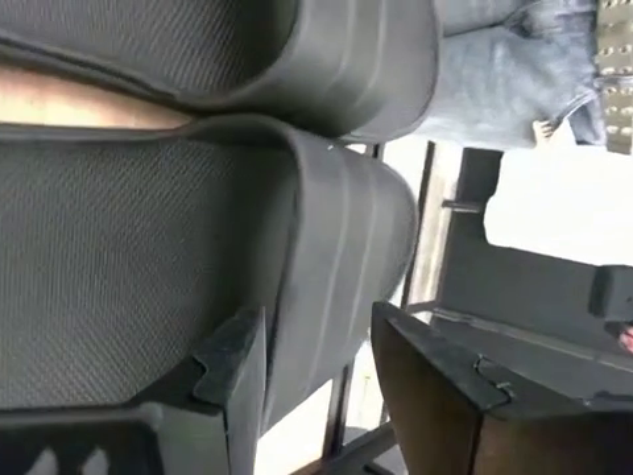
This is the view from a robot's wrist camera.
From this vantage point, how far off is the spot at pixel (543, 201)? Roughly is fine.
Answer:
Approx. 187cm
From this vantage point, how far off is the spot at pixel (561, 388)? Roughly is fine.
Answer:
Approx. 181cm
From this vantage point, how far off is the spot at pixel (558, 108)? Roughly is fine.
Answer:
Approx. 59cm
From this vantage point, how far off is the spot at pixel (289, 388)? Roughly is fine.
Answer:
Approx. 14cm
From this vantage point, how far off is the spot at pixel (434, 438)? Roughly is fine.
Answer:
Approx. 7cm
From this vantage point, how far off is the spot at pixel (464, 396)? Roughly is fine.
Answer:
Approx. 7cm
